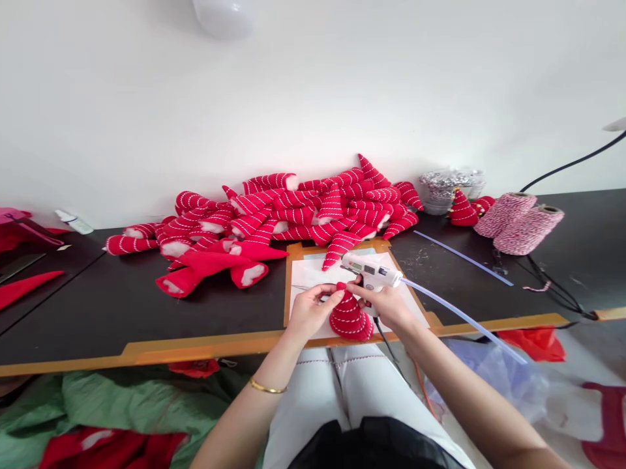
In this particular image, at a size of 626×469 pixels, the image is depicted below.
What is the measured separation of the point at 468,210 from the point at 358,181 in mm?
378

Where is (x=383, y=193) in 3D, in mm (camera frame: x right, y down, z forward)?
(217, -168, 608)

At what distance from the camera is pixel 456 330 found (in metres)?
0.379

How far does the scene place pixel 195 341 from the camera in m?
0.424

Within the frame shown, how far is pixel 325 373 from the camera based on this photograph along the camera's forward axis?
50.2 centimetres

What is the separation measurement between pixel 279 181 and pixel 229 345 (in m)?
0.556

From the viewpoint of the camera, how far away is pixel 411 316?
0.303 metres

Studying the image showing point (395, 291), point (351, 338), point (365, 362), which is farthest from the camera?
point (365, 362)

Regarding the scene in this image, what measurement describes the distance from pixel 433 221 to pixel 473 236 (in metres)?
0.145

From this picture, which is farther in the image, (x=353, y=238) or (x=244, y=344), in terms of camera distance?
(x=353, y=238)

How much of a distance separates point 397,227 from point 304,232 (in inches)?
11.69

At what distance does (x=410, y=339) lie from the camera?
292 millimetres

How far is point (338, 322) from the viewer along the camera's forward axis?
14.85 inches

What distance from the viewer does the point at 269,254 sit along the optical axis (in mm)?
572

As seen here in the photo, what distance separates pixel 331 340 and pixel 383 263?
0.279 meters

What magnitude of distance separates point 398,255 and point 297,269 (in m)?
0.290

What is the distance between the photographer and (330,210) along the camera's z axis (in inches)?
23.39

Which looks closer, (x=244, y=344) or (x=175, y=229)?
(x=244, y=344)

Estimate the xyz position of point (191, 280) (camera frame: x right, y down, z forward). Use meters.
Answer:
(-0.289, 0.146, 0.517)

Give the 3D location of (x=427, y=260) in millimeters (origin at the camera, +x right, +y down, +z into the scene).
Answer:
(316, 96, 542)

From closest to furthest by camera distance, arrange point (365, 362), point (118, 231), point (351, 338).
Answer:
point (351, 338)
point (365, 362)
point (118, 231)

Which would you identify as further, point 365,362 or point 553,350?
point 553,350

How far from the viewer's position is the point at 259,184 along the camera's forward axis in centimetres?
68.3
